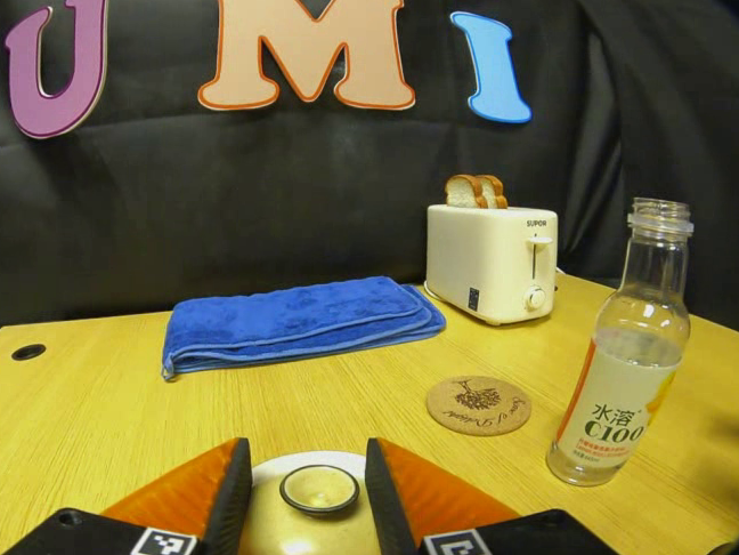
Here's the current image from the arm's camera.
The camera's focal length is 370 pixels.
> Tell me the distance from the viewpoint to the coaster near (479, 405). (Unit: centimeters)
27.0
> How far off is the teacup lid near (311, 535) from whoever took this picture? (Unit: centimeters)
8.6
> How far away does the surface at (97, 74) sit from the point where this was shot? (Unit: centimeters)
33.3
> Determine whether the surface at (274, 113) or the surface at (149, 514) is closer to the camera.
surface at (149, 514)
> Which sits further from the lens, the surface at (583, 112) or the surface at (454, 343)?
surface at (583, 112)
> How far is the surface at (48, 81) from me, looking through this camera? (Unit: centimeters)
30.4
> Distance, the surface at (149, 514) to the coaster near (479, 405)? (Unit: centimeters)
25.7
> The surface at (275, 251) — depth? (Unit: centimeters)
53.6
